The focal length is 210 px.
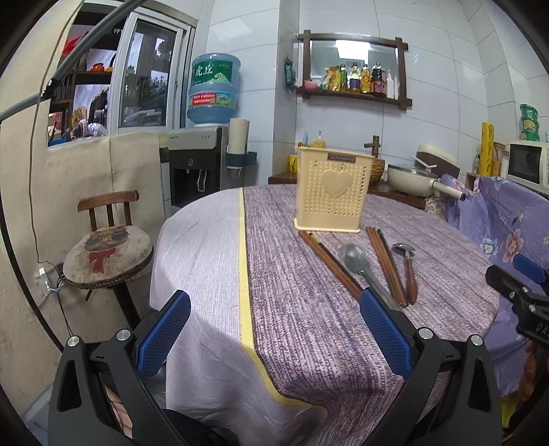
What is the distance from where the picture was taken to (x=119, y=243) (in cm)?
51.0

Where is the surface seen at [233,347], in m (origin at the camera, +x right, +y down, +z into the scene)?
(-0.037, 0.104, 0.163)

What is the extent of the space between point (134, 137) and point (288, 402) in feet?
3.503

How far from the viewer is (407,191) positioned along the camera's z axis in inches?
33.09

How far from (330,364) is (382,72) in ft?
4.793

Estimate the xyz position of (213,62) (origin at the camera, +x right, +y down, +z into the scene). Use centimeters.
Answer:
(-29.2, -80.2, 73.4)

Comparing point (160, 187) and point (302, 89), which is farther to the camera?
point (302, 89)

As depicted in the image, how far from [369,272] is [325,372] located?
0.168 m

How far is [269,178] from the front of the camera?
105.0cm

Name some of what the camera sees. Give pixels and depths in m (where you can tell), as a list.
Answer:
- yellow band [244, 260]
- wooden-handled slotted spoon [408, 270]: 0.270 m
- cushion [107, 250]: 0.463 m
- cream perforated utensil holder [333, 192]: 0.369 m
- metal spoon [359, 263]: 0.269 m
- water dispenser [197, 165]

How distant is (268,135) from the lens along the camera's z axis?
3.374 ft

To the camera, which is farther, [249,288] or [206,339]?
[249,288]

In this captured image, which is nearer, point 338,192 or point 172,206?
point 338,192

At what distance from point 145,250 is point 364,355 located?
1.894 ft

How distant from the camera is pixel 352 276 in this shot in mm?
263

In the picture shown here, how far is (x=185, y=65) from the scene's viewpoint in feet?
2.827

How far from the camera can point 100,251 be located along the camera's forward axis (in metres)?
0.450

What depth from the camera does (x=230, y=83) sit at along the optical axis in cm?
83.7
